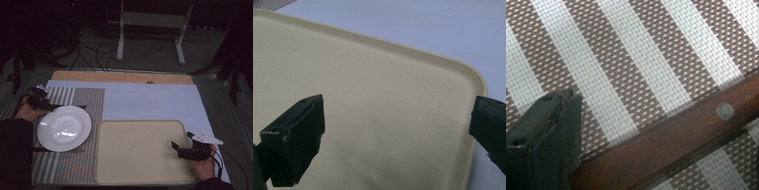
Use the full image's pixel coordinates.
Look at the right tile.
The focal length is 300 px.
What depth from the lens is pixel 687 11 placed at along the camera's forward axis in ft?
0.390

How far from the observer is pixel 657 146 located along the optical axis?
0.089 meters

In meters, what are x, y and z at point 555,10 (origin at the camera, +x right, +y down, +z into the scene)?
(-0.030, -0.033, 0.118)

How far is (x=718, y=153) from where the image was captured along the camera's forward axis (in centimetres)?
10.1

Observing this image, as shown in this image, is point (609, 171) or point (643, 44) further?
point (643, 44)

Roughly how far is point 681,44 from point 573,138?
0.185 feet

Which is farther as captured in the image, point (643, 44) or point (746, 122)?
point (643, 44)

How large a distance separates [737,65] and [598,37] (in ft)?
0.179

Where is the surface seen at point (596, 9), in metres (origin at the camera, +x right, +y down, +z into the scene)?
(-0.014, -0.034, 0.118)

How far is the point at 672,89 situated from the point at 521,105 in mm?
55

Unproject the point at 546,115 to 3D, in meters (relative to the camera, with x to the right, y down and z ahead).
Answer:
(-0.021, 0.005, 0.075)

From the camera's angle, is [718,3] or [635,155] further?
[718,3]

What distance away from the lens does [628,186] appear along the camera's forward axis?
0.281ft

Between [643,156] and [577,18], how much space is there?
0.201 feet

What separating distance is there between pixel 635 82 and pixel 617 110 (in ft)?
0.040

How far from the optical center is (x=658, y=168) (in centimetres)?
8.7

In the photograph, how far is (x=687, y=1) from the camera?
0.394ft

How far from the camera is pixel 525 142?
0.210 ft

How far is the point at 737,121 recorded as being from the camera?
92 millimetres

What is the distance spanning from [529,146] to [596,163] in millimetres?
28

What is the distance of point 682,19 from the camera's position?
0.118 metres
